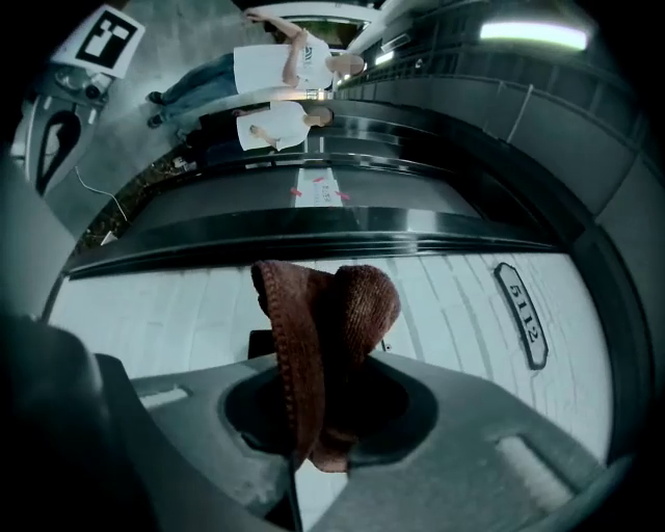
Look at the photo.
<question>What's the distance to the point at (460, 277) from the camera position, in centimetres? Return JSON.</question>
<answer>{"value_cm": 26}</answer>
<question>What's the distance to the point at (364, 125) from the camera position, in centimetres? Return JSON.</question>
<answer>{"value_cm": 145}</answer>
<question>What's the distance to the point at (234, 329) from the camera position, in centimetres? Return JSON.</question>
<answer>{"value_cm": 19}</answer>
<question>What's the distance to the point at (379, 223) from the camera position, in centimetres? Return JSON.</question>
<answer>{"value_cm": 27}</answer>
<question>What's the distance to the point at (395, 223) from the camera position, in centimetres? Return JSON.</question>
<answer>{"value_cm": 27}</answer>
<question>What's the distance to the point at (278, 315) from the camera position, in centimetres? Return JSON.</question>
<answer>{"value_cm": 7}</answer>
